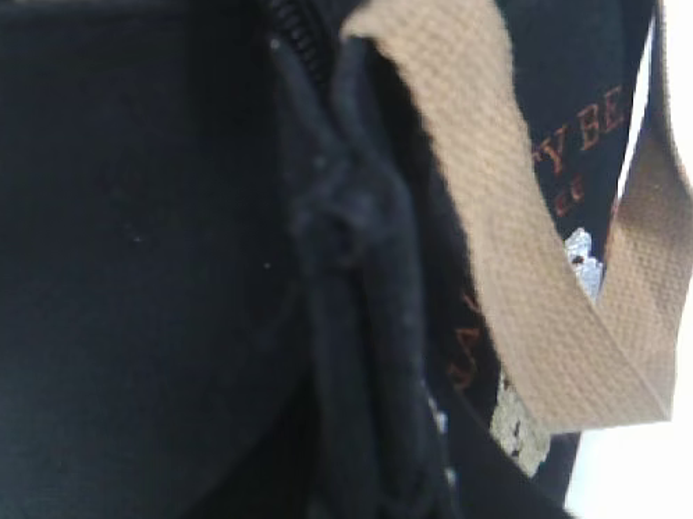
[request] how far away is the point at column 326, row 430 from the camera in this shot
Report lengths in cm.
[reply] 9
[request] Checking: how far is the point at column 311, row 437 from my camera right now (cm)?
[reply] 9
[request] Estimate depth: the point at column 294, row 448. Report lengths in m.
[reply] 0.09
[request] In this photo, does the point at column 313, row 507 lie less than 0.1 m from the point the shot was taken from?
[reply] yes
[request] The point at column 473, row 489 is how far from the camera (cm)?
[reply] 8
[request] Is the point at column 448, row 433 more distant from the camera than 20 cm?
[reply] no
